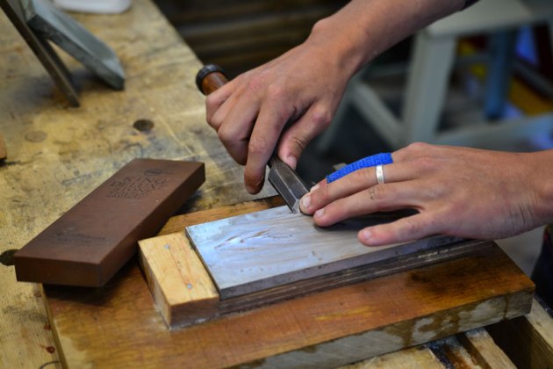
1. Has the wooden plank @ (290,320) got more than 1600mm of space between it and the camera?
No
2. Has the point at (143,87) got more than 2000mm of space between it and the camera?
No
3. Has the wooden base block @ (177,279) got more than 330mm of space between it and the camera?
Yes
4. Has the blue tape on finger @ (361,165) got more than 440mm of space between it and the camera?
Yes
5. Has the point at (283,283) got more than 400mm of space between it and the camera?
Yes
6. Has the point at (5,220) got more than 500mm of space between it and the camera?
Yes
